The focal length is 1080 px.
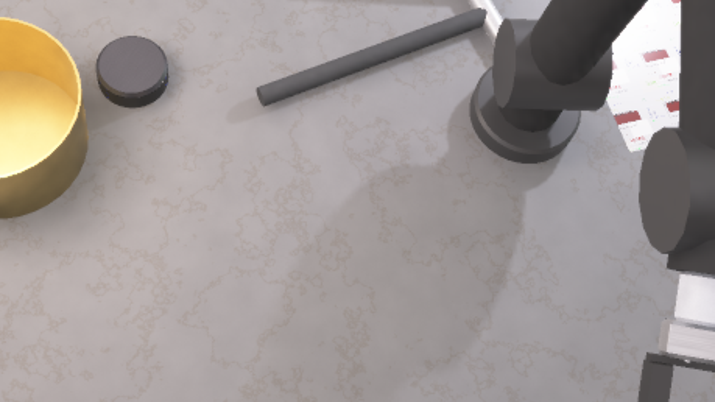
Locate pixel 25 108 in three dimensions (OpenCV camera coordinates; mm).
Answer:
(-394, -110, 1274)

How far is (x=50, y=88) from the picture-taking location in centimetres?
128.8

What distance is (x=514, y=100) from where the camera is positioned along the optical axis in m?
1.212

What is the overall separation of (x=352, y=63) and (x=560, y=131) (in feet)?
0.879

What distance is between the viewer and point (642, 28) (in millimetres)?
1437

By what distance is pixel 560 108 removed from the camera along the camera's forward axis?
123.8 cm

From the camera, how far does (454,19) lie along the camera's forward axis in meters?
1.376

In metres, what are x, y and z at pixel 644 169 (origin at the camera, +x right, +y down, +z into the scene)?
(0.244, -0.027, 0.921)

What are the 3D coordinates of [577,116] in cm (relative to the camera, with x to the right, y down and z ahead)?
(27.1, -10.5, 133.0)

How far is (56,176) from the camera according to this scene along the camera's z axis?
119.3 centimetres

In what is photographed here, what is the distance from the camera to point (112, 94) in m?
1.268

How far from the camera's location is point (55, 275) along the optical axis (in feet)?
3.951

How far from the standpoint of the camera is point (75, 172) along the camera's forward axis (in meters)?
1.238
